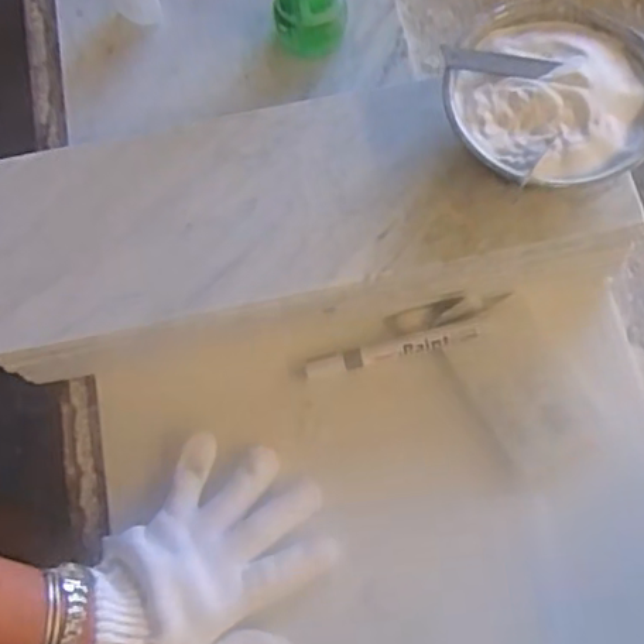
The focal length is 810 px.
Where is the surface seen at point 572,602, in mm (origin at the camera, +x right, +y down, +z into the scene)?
(164, 183, 520)

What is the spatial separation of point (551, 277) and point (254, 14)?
36.7cm

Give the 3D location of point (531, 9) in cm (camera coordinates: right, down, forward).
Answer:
(14.6, -21.8, 55.9)

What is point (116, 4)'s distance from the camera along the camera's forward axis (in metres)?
0.744

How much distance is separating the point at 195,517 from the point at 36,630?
121mm

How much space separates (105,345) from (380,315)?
0.657ft

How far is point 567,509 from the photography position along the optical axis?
53.7cm

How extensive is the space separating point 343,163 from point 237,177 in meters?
0.076

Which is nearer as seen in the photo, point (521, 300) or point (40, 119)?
point (521, 300)

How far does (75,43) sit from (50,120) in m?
0.076

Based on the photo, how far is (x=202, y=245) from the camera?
1.852 ft

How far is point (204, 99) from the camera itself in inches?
28.76

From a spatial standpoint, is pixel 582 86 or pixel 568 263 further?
pixel 568 263

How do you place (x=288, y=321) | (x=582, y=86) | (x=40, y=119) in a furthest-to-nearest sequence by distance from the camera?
(x=40, y=119)
(x=288, y=321)
(x=582, y=86)

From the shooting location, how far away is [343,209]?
0.571 metres

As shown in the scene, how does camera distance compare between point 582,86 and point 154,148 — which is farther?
point 154,148

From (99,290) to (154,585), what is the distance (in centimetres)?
19.8

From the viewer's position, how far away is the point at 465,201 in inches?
22.10

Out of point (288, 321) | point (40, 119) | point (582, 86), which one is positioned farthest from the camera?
point (40, 119)

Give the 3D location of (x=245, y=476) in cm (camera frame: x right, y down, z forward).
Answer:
(-5.3, 10.7, 56.2)

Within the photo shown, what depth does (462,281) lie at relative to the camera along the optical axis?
1.895 ft

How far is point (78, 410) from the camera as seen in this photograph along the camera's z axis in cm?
61.8

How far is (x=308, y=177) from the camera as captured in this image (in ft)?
1.901
